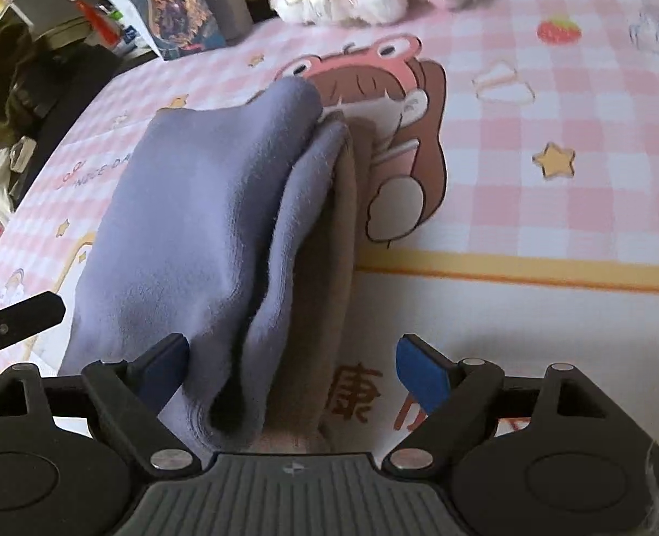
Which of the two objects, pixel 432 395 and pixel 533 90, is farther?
pixel 533 90

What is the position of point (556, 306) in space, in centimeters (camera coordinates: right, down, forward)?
(10.1, 1.8, 16.1)

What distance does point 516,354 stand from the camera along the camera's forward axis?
0.524 ft

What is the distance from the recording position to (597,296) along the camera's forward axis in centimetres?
15.4

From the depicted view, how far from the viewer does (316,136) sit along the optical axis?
19.1 centimetres

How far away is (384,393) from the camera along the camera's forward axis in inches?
6.94

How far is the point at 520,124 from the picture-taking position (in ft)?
0.706

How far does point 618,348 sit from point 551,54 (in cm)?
20.7

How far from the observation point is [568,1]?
24.7cm

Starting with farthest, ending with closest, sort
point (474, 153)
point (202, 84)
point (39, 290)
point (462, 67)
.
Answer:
point (202, 84) → point (39, 290) → point (462, 67) → point (474, 153)

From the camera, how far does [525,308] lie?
16.7 centimetres

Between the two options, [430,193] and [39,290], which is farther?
[39,290]

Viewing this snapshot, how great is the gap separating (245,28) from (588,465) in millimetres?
540

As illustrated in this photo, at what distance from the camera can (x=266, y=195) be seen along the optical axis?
6.79 inches

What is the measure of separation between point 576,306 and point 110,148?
516 mm

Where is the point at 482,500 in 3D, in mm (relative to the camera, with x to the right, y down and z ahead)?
(22, 33, 49)

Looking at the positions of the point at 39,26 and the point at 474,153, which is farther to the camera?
the point at 39,26

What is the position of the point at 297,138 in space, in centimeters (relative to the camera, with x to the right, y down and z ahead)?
(-1.5, -6.2, 18.7)

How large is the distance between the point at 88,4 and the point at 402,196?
69.5 cm

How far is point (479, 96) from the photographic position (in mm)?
239

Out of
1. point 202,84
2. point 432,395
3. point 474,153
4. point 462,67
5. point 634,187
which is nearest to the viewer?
point 432,395

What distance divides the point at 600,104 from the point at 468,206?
0.117m

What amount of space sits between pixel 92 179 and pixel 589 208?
498mm
